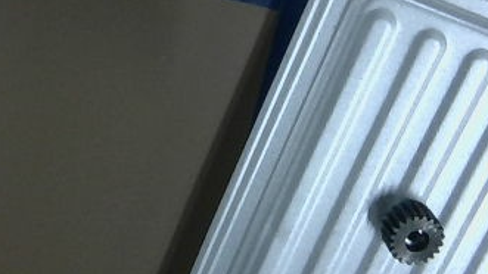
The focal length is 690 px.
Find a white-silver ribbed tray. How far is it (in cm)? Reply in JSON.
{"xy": [438, 81], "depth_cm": 25.0}
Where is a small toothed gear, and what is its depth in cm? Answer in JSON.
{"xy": [413, 233], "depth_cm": 25.7}
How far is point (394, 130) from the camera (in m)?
0.255
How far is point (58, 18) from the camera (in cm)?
24.8
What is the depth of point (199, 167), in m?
0.261
